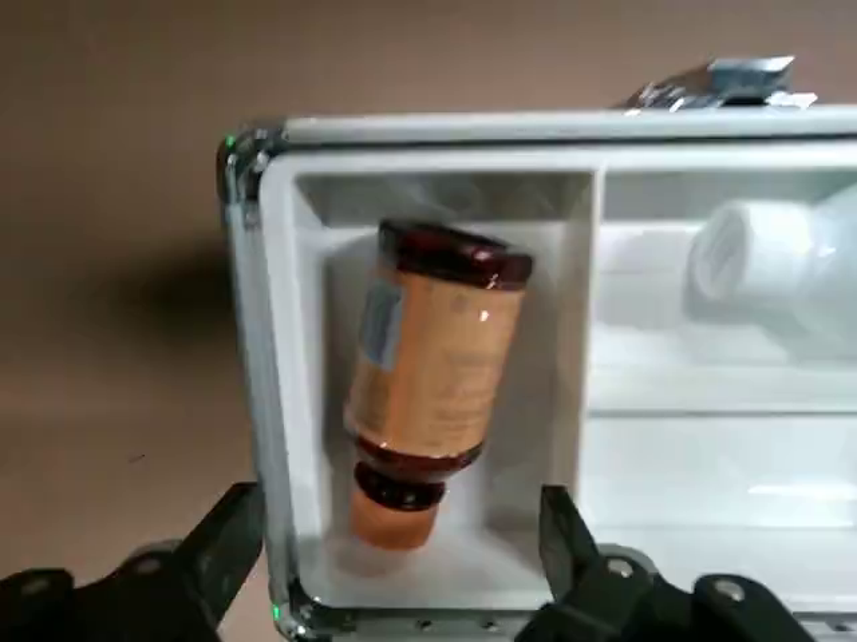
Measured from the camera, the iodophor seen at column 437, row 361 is 0.135 meters away.
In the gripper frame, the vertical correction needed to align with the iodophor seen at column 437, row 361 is 0.044 meters up.
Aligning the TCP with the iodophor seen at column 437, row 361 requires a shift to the right.
